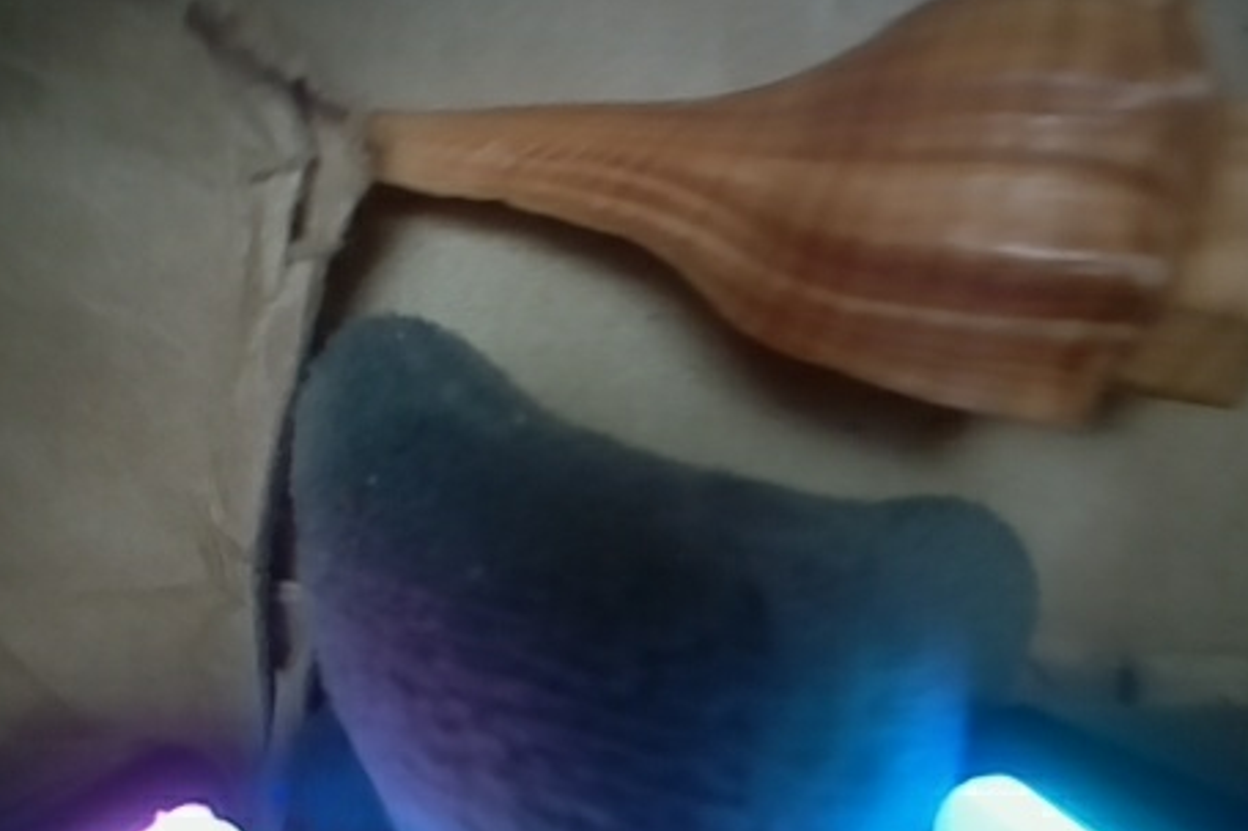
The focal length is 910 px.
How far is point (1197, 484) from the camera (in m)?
0.080
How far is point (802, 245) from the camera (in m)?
0.058
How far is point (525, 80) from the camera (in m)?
0.075
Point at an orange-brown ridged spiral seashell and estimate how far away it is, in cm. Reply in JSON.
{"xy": [933, 190], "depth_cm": 5.3}
